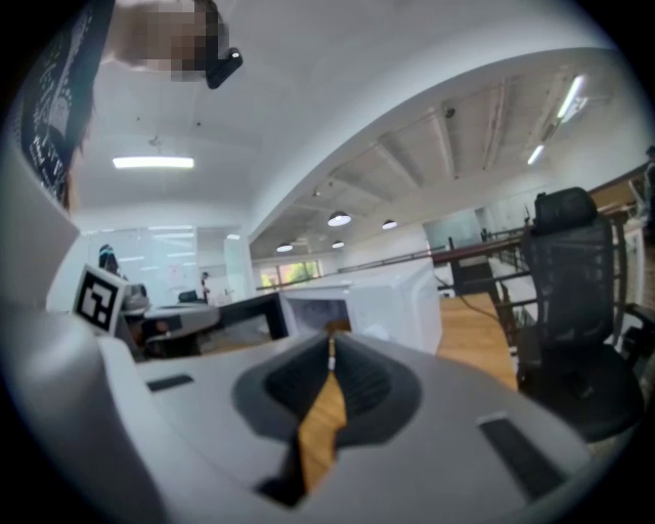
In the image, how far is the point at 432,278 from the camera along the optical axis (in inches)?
13.90

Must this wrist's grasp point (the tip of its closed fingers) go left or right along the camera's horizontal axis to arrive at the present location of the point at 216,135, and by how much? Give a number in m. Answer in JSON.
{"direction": "left", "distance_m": 2.029}

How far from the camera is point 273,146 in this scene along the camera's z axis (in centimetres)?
223.9

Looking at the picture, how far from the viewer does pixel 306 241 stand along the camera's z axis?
5.616 m

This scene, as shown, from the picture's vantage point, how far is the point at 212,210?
8.674 feet

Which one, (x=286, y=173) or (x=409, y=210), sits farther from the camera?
(x=409, y=210)

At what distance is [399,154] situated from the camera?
11.020 feet

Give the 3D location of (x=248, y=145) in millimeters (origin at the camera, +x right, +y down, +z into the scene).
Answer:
(-1608, -2087, 2378)

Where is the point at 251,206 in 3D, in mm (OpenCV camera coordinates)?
(-1755, -1051, 3045)

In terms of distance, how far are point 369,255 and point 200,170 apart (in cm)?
558.7

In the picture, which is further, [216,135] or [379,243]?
[379,243]

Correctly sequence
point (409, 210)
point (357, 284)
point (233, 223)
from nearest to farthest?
point (357, 284)
point (233, 223)
point (409, 210)

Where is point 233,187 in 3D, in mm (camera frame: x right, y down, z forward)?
(-2266, -1542, 3044)

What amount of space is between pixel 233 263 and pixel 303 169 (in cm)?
266.7

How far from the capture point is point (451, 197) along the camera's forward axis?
13.281ft

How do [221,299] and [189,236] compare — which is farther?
[221,299]

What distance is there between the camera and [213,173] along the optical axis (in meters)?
2.695

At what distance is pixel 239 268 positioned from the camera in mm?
3027

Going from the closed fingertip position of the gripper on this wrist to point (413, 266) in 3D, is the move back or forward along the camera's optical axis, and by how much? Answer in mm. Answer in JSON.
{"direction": "forward", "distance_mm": 219}

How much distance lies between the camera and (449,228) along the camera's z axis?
422.1 centimetres

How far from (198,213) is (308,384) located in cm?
365.5

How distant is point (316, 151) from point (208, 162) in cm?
262.7

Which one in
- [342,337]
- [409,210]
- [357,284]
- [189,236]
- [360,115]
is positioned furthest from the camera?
[409,210]

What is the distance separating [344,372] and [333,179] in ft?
13.707

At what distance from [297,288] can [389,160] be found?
4.279 metres

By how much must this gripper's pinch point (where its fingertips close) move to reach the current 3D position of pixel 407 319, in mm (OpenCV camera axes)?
(123, 48, 106)

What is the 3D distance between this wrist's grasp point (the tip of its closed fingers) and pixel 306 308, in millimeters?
483
